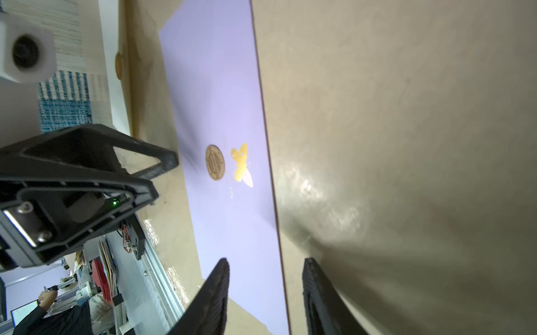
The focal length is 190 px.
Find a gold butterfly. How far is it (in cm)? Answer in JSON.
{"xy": [239, 155], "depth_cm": 12.4}
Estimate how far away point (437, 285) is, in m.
0.066
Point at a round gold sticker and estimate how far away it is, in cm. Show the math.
Location: (213, 154)
Endpoints: (211, 145), (218, 179)
Size in pixels = √((218 − 211)² + (179 − 145)²) = 35 px
True size ≈ 2.5 cm
Depth = focal length × true size / size in pixels = 190 × 2.5 / 35 = 13.6 cm
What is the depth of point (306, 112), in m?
0.088
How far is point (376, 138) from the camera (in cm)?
7.1
